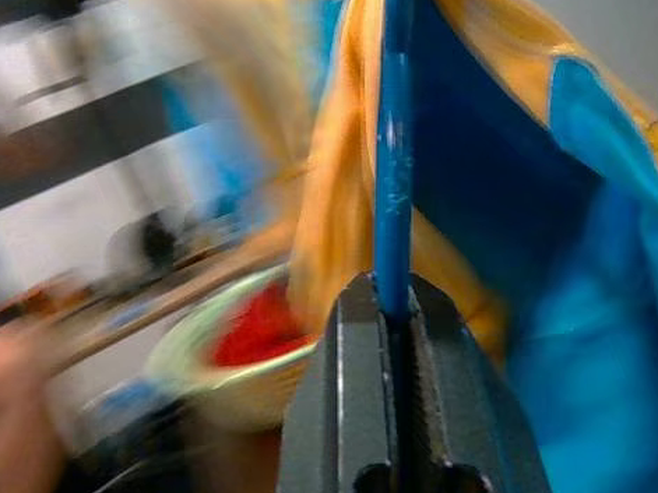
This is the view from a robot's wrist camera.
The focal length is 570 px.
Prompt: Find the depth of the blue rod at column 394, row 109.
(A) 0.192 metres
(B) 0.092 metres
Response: B

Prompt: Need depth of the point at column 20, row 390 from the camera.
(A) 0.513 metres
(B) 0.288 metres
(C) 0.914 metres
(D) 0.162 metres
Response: C

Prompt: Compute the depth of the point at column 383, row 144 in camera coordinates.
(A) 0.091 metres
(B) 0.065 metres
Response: A

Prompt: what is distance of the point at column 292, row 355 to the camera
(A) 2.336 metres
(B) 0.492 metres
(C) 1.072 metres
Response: B

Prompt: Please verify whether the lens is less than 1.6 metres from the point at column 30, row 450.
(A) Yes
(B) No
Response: A

